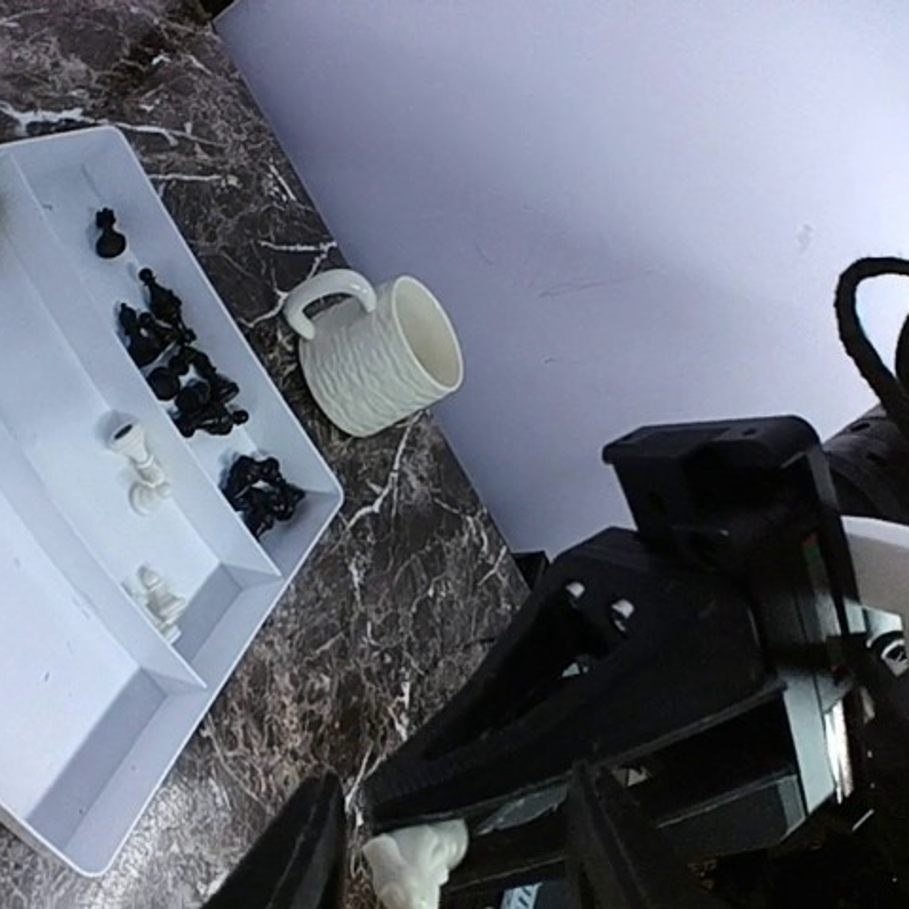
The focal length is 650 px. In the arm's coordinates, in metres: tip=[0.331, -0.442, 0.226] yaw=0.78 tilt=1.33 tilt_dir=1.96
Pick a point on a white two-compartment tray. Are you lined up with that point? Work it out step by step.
White two-compartment tray: at (0, 635)
Where the gripper would land if lowered vertically: (458, 801)
Gap right in the image ≈ -0.014 m
Gap up in the image ≈ 0.064 m
Image right, in the arm's axes = (cos(yaw), sin(yaw)) = (cos(0.78), sin(0.78)) = (0.711, 0.703)
Image up, in the arm's axes = (-sin(yaw), cos(yaw)) = (-0.703, 0.711)
Move = gap right · image right + gap up · image up = -0.014 · (0.711, 0.703) + 0.064 · (-0.703, 0.711) = (-0.055, 0.036) m
Target = tip + move = (0.331, -0.442) + (-0.055, 0.036) = (0.276, -0.406) m
Length of the move = √((-0.055)² + 0.036²) = 0.066 m
Lined up (within 0.02 m)? 0.066 ≥ 0.02, so no
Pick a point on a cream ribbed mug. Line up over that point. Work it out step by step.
Cream ribbed mug: at (379, 358)
Where the gripper would land if lowered vertically: (458, 801)
Gap right in the image ≈ 0.127 m (measured in the arm's xy plane; from this camera angle, the point appears left of the landing spot)
Gap up in the image ≈ 0.309 m
Image right, in the arm's axes = (cos(yaw), sin(yaw)) = (cos(0.78), sin(0.78)) = (0.711, 0.703)
Image up, in the arm's axes = (-sin(yaw), cos(yaw)) = (-0.703, 0.711)
Move = gap right · image right + gap up · image up = 0.127 · (0.711, 0.703) + 0.309 · (-0.703, 0.711) = (-0.127, 0.309) m
Target = tip + move = (0.331, -0.442) + (-0.127, 0.309) = (0.204, -0.133) m
Length of the move = √((-0.127)² + 0.309²) = 0.334 m
Lined up before moving (within 0.02 m)? 0.334 ≥ 0.02, so no
